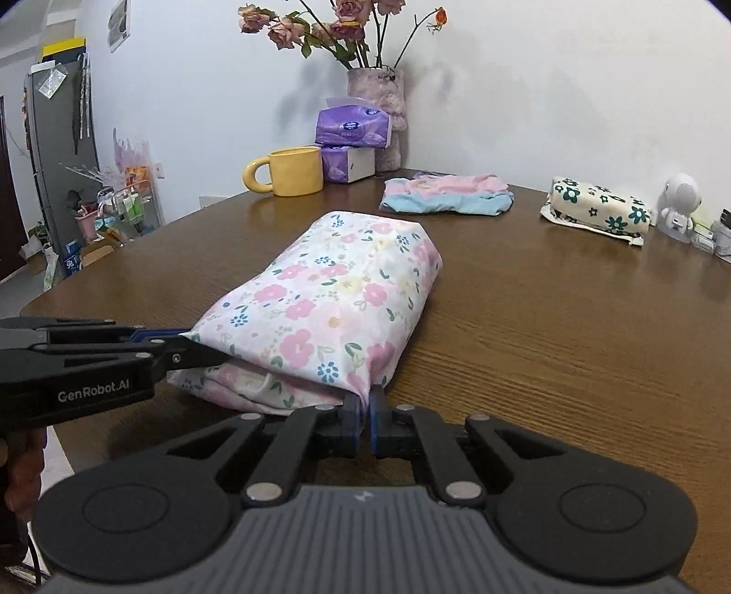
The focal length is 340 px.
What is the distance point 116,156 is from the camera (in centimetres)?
160.4

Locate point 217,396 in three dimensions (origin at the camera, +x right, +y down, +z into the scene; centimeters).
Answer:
(-8.2, 4.8, 17.3)

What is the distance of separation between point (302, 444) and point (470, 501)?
40 mm

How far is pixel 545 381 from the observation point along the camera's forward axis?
19.3 centimetres

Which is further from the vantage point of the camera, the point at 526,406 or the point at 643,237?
the point at 643,237

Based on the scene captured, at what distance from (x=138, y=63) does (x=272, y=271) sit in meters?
1.909

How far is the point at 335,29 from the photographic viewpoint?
488mm

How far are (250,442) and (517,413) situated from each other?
15.3 cm

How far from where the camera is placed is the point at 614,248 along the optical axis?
37.6cm

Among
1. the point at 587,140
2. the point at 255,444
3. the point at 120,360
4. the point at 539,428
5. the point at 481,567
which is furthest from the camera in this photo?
the point at 587,140

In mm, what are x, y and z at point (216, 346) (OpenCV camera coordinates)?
(-76, 19, 163)

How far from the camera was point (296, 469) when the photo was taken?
0.211 feet

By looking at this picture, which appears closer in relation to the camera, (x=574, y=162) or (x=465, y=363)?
(x=465, y=363)

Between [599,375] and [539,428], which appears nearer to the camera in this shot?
[539,428]

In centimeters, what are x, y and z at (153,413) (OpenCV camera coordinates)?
(-13.3, 6.6, 17.9)

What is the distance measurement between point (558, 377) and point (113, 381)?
0.241 m

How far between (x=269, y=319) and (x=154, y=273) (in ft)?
0.872

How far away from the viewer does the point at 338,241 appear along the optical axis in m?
0.223

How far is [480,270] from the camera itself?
0.318 meters

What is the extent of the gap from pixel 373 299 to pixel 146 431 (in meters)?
0.158

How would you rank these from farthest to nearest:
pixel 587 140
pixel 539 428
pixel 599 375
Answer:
pixel 587 140
pixel 599 375
pixel 539 428

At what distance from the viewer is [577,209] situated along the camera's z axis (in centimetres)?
42.1

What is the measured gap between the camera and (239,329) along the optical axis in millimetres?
164
